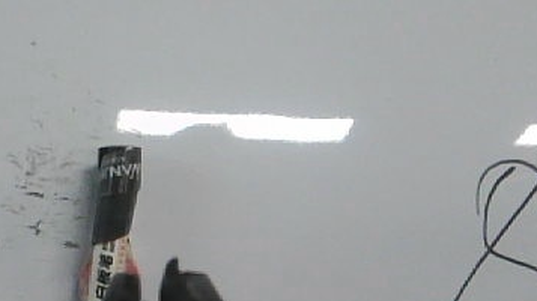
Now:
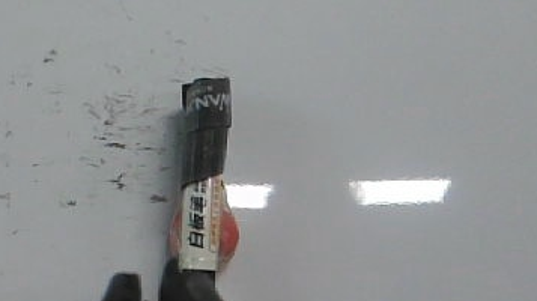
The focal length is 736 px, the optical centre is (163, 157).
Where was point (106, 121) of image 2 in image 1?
[27, 171]
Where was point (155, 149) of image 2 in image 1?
[71, 200]
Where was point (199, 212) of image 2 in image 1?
[106, 269]
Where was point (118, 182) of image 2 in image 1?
[35, 228]
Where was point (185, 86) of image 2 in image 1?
[102, 150]
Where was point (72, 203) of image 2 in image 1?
out of view
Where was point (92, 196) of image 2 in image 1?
[11, 240]
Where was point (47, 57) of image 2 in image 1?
out of view
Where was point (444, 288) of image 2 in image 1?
out of view
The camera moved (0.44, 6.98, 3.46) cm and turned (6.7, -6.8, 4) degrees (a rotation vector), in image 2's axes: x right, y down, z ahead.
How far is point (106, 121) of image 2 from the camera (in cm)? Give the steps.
Same point in image 1: (27, 171)
Lens distortion: small
With the camera's turn undone = (27, 171) rotated by (-6.7, 6.8, -4) degrees = (119, 263)
Parallax in y = 263 - 121 = 142 px
Pixels from centre = 263 - 157 = 106 px
Depth = (focal length * move down - pixels from centre * move ahead) / parallax = (736 * 6.98 - 106 * 3.46) / 142 = (5137.28 - 366.76) / 142 = 4770.52 / 142 = 33.6 cm
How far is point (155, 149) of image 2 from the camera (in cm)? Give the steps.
Same point in image 1: (71, 200)
Lens distortion: small
With the camera's turn undone = (71, 200) rotated by (-6.7, 6.8, -4) degrees = (164, 290)
Parallax in y = 290 - 149 = 141 px
Pixels from centre = 290 - 157 = 133 px
Depth = (focal length * move down - pixels from centre * move ahead) / parallax = (736 * 6.98 - 133 * 3.46) / 141 = (5137.28 - 460.18) / 141 = 4677.1 / 141 = 33.2 cm
